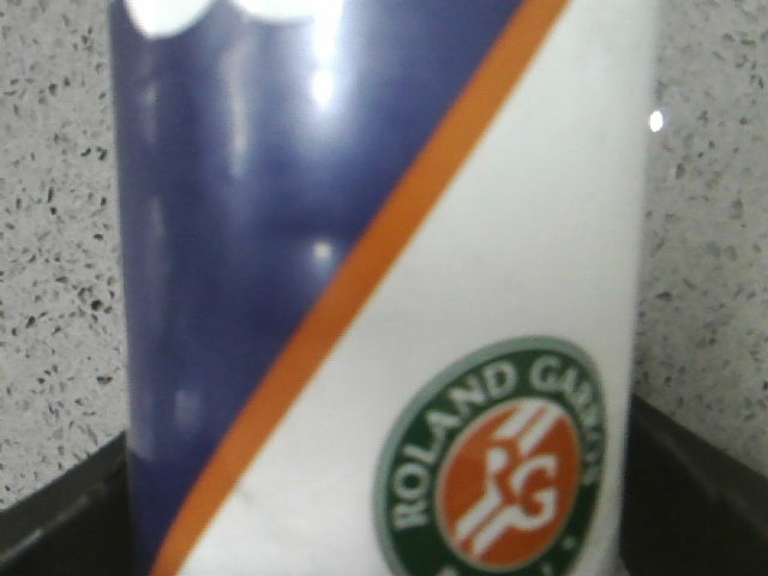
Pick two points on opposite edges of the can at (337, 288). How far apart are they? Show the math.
Physical size ≈ 6.2 cm
Edges: (125, 288), (634, 288)
Apparent size = 634 - 125 = 509 px
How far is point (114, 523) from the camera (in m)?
0.083
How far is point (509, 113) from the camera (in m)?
0.060
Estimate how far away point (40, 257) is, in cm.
13.3
